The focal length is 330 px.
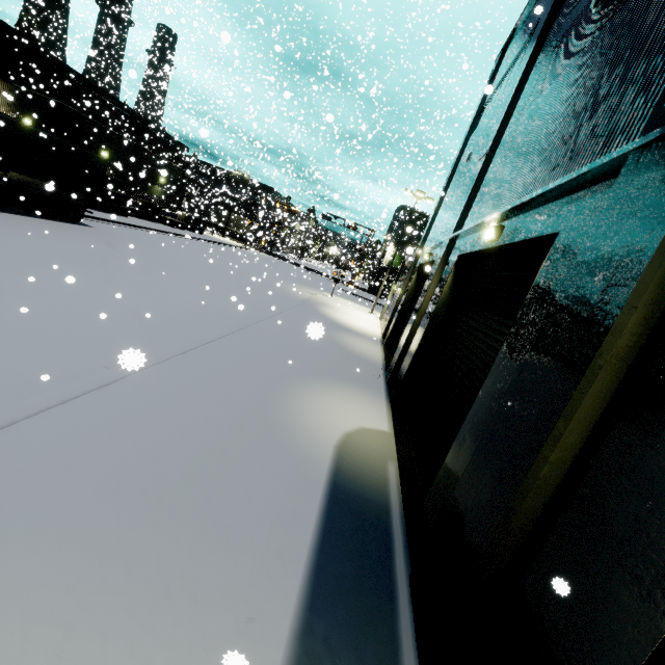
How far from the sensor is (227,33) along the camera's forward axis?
472cm

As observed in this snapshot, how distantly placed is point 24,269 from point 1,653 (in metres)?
10.5

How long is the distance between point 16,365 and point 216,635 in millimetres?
5301

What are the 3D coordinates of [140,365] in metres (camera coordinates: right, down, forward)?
(-0.99, 0.17, 1.72)

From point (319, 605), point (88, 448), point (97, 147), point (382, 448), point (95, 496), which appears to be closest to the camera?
point (319, 605)

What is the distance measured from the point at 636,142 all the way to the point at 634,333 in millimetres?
1746

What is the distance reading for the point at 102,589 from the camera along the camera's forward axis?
8.77ft

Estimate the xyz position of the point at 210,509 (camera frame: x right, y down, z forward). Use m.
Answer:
(-1.38, 2.01, 3.76)

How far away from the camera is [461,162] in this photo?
15.7m

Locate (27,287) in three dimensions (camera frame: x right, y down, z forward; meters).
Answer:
(-7.66, -1.14, 8.35)

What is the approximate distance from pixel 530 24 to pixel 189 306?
15.5 meters

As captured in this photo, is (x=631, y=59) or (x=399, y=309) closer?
(x=631, y=59)

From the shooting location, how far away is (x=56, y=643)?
228cm

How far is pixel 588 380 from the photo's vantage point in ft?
7.84

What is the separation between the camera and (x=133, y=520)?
10.9 ft

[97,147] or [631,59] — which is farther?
[97,147]

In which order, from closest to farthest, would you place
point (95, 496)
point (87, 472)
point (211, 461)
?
point (95, 496)
point (87, 472)
point (211, 461)

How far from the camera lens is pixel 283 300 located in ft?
65.2

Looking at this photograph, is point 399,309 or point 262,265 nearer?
point 399,309

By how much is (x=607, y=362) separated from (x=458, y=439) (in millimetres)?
2531

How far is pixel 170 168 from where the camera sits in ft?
122

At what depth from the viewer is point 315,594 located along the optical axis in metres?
3.27

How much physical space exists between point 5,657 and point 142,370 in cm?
440
